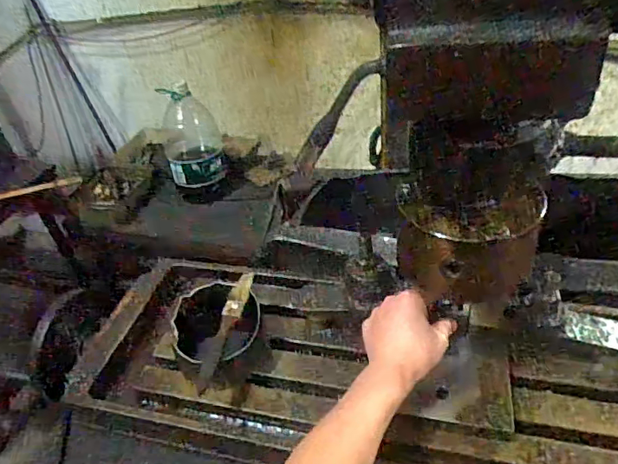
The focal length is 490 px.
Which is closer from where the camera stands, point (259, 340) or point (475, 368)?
point (475, 368)

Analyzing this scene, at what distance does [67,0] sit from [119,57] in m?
0.251

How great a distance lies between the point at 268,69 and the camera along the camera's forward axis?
1847mm

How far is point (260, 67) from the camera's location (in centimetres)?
184.6

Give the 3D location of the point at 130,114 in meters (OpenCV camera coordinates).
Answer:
(-0.725, -0.477, 1.987)

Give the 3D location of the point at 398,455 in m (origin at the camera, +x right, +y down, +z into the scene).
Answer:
(0.105, 0.263, 0.587)

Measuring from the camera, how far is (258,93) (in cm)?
188.8

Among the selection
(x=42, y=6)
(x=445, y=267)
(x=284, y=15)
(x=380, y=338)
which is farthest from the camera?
(x=42, y=6)

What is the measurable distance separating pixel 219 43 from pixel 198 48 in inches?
3.31

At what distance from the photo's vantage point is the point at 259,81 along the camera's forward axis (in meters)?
1.866

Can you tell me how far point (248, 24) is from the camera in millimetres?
1773

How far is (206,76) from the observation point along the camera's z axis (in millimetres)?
1849

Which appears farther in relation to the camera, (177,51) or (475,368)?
(177,51)

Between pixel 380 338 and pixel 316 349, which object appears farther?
pixel 316 349

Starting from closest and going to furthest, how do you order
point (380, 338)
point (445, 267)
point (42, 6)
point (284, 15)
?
1. point (380, 338)
2. point (445, 267)
3. point (284, 15)
4. point (42, 6)

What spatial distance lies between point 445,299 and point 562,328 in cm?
11.5

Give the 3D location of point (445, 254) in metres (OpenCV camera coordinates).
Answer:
(0.147, 0.024, 0.538)

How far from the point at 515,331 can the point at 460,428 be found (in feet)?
0.396

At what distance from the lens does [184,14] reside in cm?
175.0

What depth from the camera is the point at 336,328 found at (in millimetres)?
601

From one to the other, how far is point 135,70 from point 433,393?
1.751 m

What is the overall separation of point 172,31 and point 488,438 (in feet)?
5.797

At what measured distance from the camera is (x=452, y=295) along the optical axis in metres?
0.531
